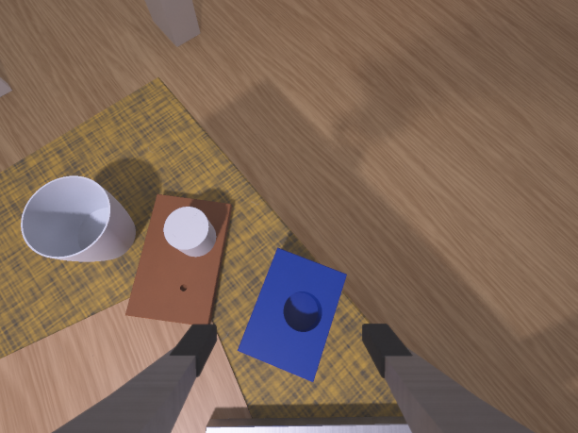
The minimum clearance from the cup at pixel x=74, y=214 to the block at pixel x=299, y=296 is 0.11 metres.
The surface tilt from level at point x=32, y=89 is 0 degrees.
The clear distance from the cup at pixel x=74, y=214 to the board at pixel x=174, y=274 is 0.01 metres.
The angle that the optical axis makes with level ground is 73 degrees.
